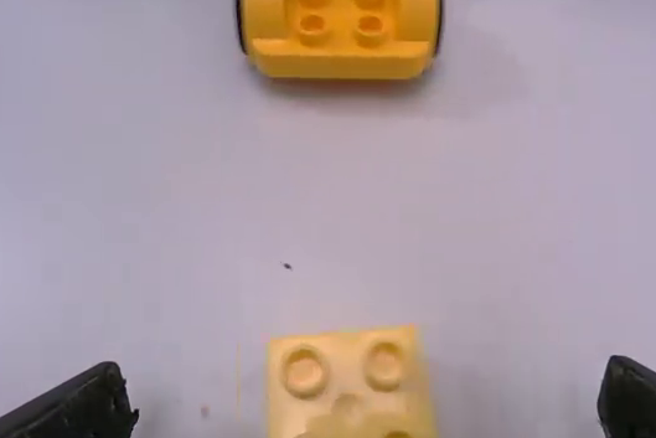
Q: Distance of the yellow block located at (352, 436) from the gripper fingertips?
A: About 9 millimetres from the yellow block located at (352, 436).
